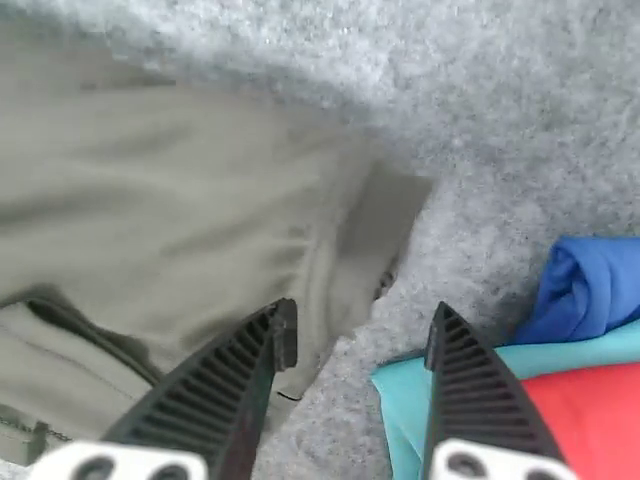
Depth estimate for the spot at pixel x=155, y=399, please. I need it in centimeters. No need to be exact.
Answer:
9 centimeters.
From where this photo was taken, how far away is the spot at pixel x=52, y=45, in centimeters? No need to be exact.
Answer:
15 centimeters.
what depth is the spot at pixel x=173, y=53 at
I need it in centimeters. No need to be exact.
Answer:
15 centimeters.
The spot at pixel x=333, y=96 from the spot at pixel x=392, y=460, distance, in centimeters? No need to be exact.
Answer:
16 centimeters.
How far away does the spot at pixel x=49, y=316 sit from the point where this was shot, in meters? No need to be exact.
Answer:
0.18 meters.
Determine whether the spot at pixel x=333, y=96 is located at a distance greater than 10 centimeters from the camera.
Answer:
Yep.
